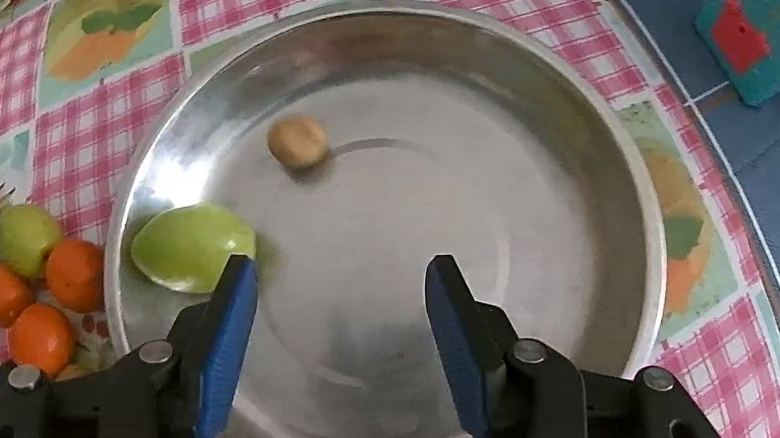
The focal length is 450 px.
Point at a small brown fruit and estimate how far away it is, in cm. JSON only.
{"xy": [296, 139], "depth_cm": 20.9}
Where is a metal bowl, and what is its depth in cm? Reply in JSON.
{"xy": [472, 145], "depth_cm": 20.9}
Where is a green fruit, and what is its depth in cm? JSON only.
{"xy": [182, 248], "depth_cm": 17.3}
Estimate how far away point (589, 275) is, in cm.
16.8
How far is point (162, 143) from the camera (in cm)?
20.4
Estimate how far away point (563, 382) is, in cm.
6.4
